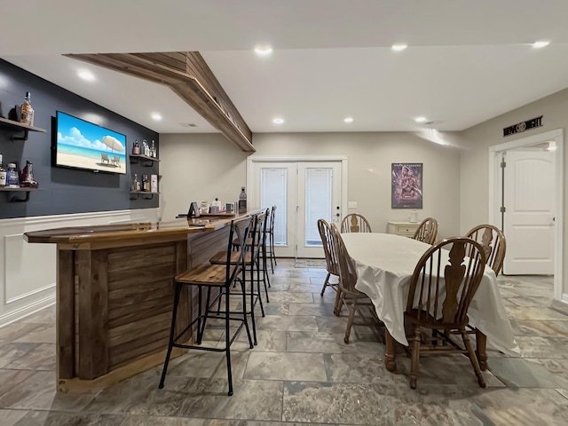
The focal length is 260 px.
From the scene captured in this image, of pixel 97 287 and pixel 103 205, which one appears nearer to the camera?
pixel 97 287

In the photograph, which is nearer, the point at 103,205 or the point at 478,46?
the point at 478,46

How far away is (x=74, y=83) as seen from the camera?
2828 mm

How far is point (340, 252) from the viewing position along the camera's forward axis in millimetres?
2266

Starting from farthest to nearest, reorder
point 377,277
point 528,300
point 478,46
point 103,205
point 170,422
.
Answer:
point 103,205 → point 528,300 → point 478,46 → point 377,277 → point 170,422

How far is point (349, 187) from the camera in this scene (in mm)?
4977

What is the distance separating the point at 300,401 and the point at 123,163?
4.09 meters

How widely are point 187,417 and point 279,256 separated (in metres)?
3.78

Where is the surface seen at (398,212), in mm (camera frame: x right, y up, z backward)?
(2232, 9, -4961)

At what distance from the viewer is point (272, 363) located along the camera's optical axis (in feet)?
6.18

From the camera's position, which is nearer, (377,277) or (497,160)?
(377,277)

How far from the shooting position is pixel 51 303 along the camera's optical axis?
2.88 m

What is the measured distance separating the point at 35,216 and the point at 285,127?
12.0 ft

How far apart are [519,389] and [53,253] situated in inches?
171

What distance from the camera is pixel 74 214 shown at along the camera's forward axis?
3193 mm

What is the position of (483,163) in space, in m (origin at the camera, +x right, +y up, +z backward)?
(3.38, 0.84, -4.33)

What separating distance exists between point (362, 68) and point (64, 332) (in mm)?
3208

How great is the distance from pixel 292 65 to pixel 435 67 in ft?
4.67

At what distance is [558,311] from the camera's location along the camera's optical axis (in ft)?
9.19

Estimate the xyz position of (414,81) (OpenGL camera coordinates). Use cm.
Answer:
(144, 146, -283)

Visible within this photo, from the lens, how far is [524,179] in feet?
13.1

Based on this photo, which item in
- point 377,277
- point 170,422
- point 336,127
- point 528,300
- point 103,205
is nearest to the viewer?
point 170,422

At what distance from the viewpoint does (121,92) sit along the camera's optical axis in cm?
308
